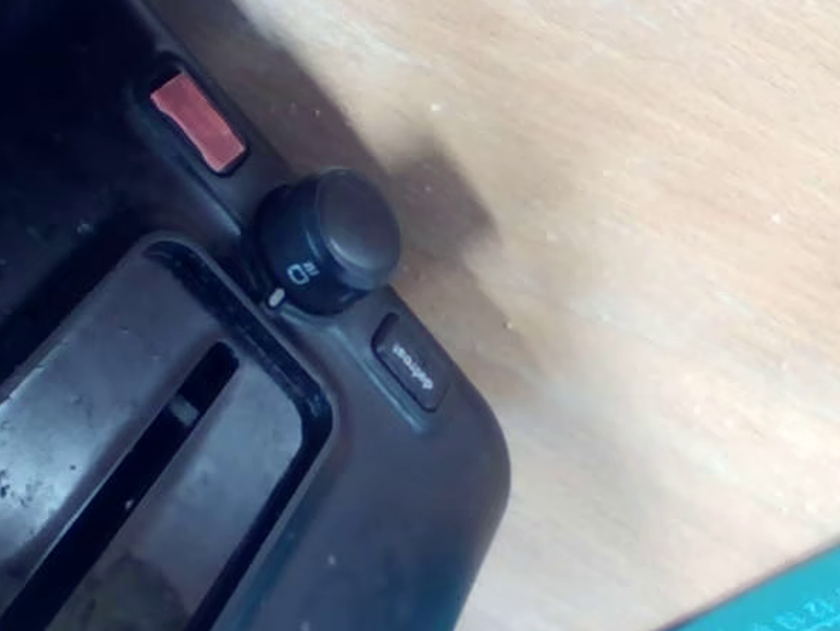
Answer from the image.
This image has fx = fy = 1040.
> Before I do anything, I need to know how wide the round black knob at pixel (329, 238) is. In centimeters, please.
3.8 cm
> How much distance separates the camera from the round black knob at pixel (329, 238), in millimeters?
276 mm
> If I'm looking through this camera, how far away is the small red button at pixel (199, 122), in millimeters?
279 mm
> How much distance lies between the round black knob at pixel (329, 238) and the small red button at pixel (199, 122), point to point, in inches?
1.8 in
